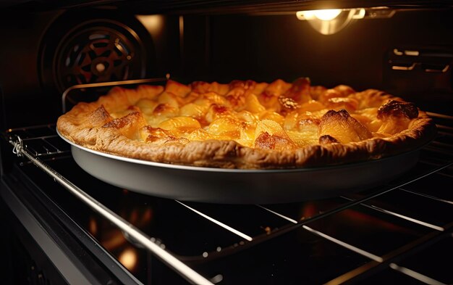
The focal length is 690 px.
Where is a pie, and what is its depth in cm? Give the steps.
Pixel: (248, 124)
Edges: (57, 124), (433, 127)
Apparent size = √((433 - 57)² + (127 - 124)²) = 376 px
Actual size ≈ 31.4 cm
Depth = focal length × actual size / apparent size = 690 × 31.4 / 376 = 57.6 cm
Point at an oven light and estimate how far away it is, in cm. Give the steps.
Pixel: (331, 19)
Edges: (297, 18), (365, 15)
Apparent size = √((365 - 297)² + (18 - 15)²) = 68 px
Actual size ≈ 6.4 cm
Depth = focal length × actual size / apparent size = 690 × 6.4 / 68 = 64.9 cm
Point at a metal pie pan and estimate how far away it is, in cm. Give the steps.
Pixel: (239, 178)
Edges: (77, 163), (407, 169)
Apparent size = √((407 - 77)² + (169 - 163)²) = 330 px
Actual size ≈ 23.0 cm
Depth = focal length × actual size / apparent size = 690 × 23.0 / 330 = 48.1 cm
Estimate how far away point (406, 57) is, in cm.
62.1
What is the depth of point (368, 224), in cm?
53.8
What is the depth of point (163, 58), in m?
0.771
